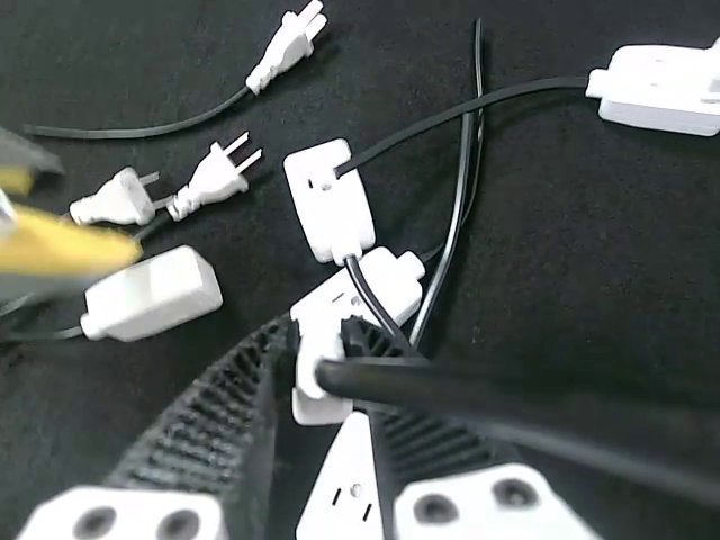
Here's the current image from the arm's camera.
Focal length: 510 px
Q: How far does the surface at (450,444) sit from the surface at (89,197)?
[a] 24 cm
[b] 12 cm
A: [a] 24 cm
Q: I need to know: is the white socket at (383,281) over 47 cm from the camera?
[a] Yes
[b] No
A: [b] No
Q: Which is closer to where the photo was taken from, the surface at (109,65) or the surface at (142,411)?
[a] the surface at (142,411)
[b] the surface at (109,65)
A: [a] the surface at (142,411)
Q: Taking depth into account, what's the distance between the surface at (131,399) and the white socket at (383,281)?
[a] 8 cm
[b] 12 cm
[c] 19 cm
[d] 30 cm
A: [b] 12 cm
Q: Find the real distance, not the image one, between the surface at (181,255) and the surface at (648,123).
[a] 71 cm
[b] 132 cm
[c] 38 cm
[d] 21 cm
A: [d] 21 cm
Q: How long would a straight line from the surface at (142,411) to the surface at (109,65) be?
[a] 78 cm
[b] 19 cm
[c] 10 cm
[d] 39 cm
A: [b] 19 cm
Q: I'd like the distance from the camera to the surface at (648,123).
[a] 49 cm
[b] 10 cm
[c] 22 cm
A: [c] 22 cm
